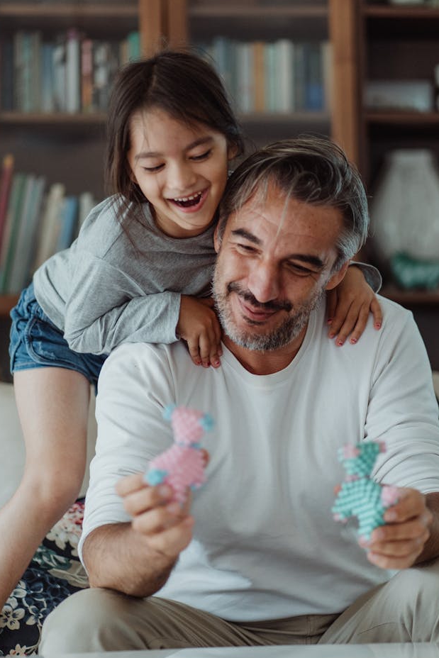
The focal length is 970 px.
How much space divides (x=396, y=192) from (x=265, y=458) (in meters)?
1.75

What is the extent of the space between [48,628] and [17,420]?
1.10m

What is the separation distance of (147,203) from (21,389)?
1.29ft

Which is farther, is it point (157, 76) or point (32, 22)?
point (32, 22)

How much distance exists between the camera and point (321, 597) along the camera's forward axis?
4.66ft

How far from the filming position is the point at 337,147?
1.55 m

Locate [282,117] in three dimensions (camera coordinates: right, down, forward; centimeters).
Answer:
(19, -62, 287)

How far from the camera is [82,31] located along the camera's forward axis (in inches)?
112

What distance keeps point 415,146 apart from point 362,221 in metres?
1.73

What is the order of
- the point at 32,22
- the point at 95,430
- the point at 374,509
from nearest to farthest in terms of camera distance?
the point at 374,509, the point at 95,430, the point at 32,22

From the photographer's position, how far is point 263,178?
1.46 meters

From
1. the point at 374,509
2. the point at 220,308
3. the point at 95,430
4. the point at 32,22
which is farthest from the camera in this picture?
the point at 32,22

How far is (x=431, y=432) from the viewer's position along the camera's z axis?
1379 mm

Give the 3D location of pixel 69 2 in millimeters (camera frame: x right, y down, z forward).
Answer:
(-441, -957, 2853)

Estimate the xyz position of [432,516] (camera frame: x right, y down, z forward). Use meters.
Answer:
(0.26, 0.23, 1.20)

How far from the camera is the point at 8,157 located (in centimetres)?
283

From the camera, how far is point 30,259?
281cm

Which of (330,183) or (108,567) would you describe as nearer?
(108,567)

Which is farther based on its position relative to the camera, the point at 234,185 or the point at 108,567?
the point at 234,185

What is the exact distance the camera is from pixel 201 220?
1513 mm

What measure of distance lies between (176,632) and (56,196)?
1.81 meters

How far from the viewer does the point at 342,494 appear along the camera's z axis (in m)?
1.06

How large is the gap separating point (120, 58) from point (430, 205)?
40.5 inches
